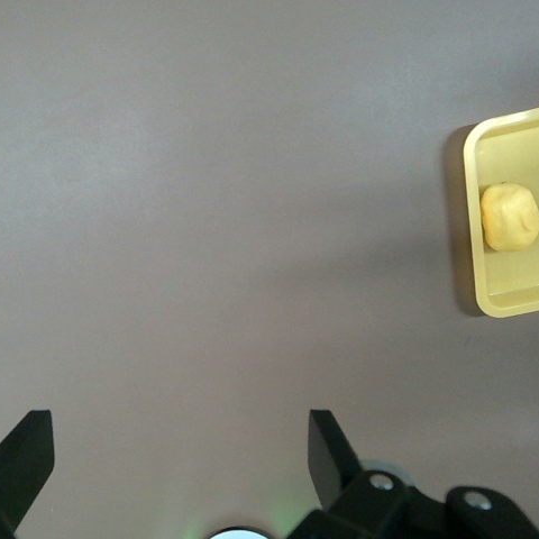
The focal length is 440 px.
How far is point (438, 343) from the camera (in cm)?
60.9
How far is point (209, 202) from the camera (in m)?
0.587
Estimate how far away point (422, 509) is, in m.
0.102
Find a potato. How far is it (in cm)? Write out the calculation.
Location: (509, 207)
Edges: (504, 183), (517, 249)
Size in pixels = sqrt((517 - 504)^2 + (249 - 183)^2) = 67 px
Actual size ≈ 8.6 cm
Depth = focal length * actual size / size in pixels = 440 * 8.6 / 67 = 56.5 cm
